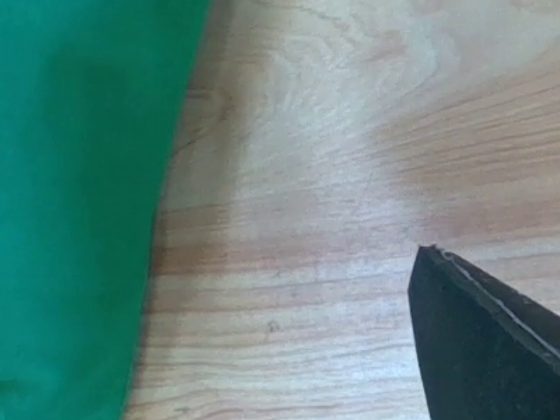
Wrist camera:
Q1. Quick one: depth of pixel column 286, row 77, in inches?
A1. 9.3 in

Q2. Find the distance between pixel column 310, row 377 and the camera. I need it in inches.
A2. 9.7 in

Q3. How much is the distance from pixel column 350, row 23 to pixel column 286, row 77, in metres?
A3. 0.022 m

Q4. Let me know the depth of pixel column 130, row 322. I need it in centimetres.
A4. 24.7 cm

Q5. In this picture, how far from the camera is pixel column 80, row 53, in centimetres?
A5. 20.9 cm

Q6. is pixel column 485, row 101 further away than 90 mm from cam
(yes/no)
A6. Yes

